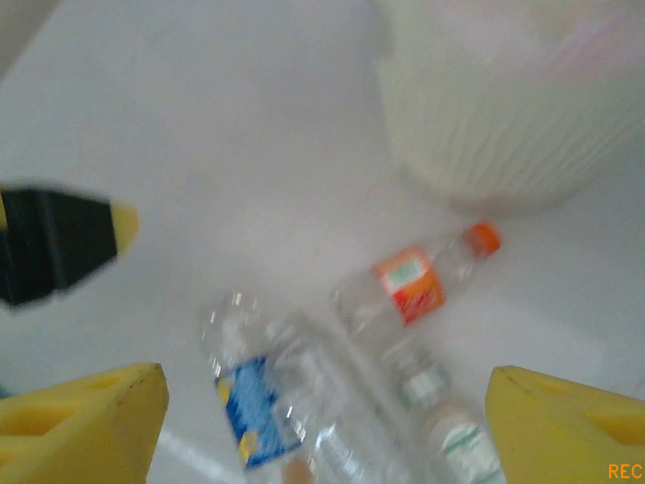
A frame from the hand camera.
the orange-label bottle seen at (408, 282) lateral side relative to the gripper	right
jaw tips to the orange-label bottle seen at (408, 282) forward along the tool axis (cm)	21
